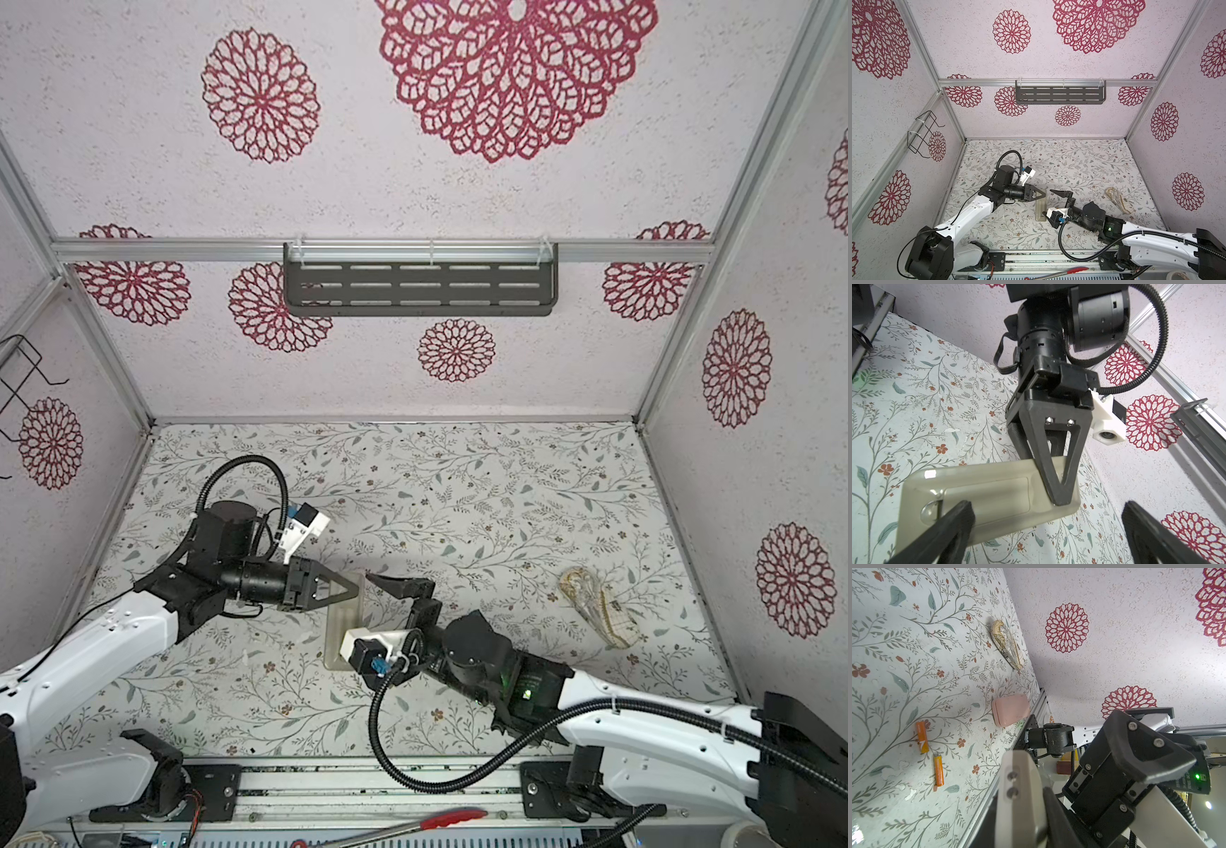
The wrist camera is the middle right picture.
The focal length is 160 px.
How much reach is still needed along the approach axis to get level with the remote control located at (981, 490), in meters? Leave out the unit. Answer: 0.014
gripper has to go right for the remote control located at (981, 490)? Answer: No
